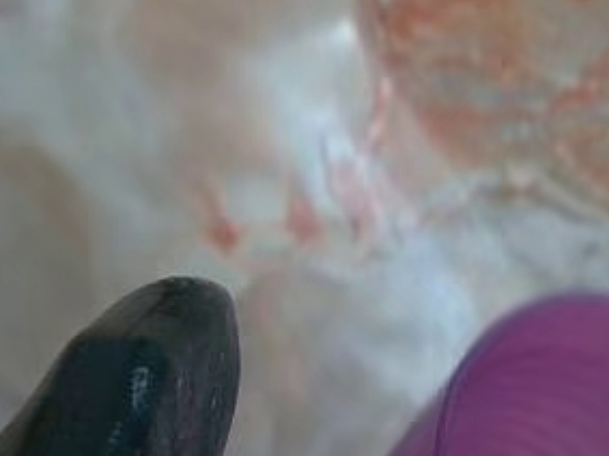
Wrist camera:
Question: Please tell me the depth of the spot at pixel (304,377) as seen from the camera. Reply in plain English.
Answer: The spot at pixel (304,377) is at a depth of 21.8 centimetres.

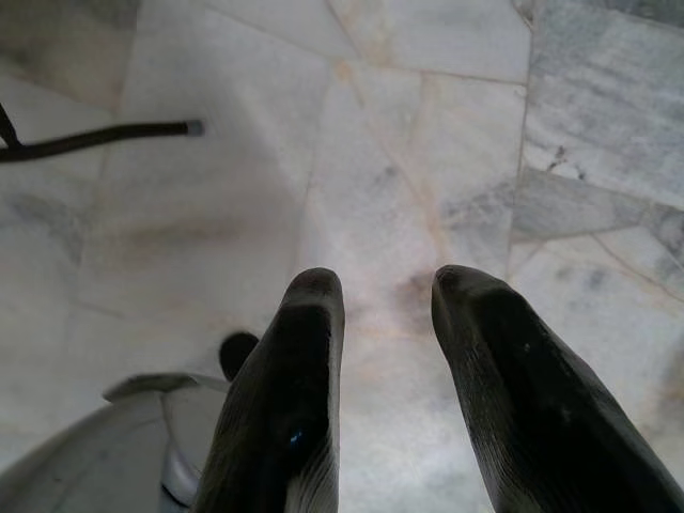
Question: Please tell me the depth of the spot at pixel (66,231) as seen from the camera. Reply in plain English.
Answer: The spot at pixel (66,231) is at a depth of 68.5 centimetres.

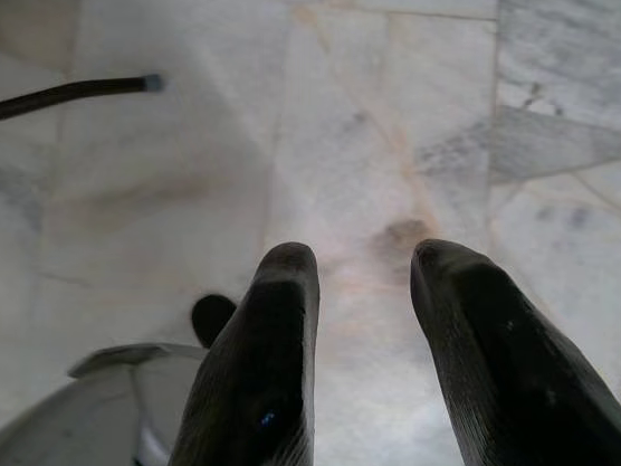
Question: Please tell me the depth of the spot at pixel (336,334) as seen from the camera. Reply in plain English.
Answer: The spot at pixel (336,334) is at a depth of 66.0 centimetres.

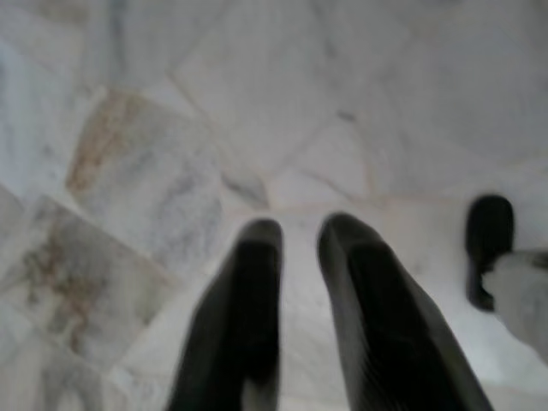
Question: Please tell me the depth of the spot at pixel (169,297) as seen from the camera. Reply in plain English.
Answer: The spot at pixel (169,297) is at a depth of 81.0 centimetres.

